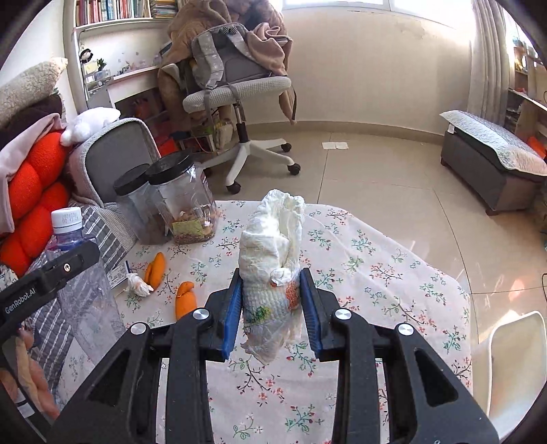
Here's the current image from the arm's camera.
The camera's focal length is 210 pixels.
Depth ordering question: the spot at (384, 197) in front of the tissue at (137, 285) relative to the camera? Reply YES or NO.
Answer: NO.
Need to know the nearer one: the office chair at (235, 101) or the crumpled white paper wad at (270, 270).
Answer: The crumpled white paper wad, it seems.
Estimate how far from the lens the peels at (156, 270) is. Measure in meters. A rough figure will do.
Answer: Looks like 0.33 meters.
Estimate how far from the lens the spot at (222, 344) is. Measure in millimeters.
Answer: About 65 millimeters from the camera.
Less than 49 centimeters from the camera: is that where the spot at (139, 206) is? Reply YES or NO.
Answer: YES.
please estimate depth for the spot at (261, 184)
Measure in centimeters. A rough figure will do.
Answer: About 103 centimeters from the camera.
